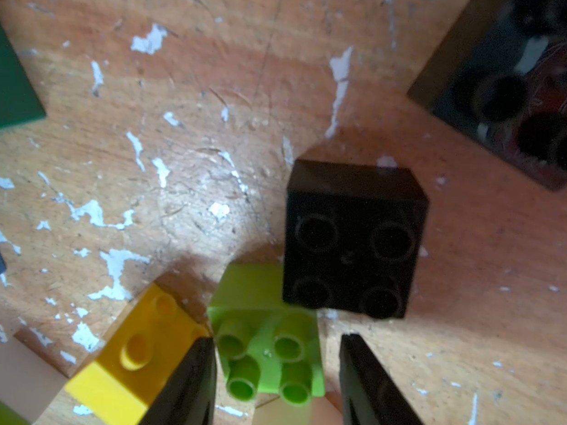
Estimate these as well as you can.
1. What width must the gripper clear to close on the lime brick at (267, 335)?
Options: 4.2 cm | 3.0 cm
3.0 cm
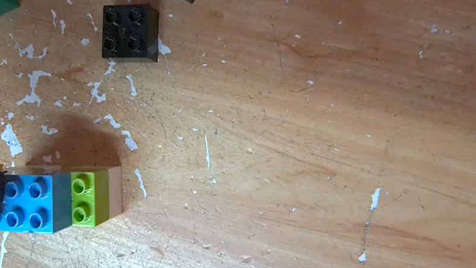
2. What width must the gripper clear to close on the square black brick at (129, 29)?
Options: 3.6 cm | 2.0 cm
3.6 cm
